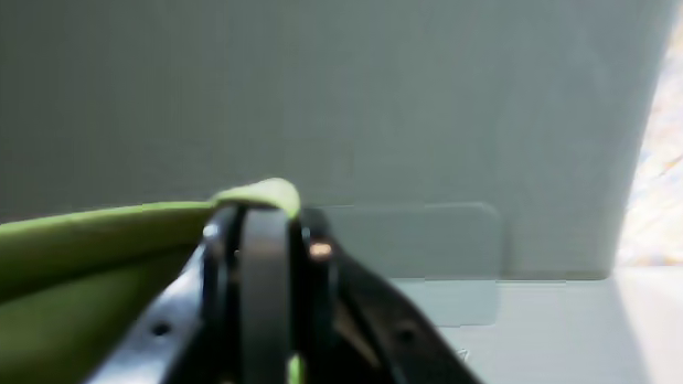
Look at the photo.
Q1. Estimate the extra distance from the camera to point (585, 281) compared with point (505, 16). [mm] Use a full sentence.
A1. Measured from the camera, point (585, 281) sits behind point (505, 16) by 139 millimetres.

Q2. Estimate the extra distance from the camera to point (15, 211) compared with point (319, 61). [mm] Use a full sentence.
A2. Measured from the camera, point (15, 211) sits behind point (319, 61) by 116 millimetres.

Q3. Camera-to-point (52, 115) range (mm)? Use a full sentence.
A3. From the lens, point (52, 115) is about 548 millimetres away.

Q4. Could you estimate how far point (105, 102) is from the camera (mm)? Use a full sentence.
A4. Point (105, 102) appears at a camera distance of 537 millimetres.

Q5. How much distance separates the camera from point (415, 202) (mm)? Use a full sentence.
A5. The distance between the lens and point (415, 202) is 577 millimetres.

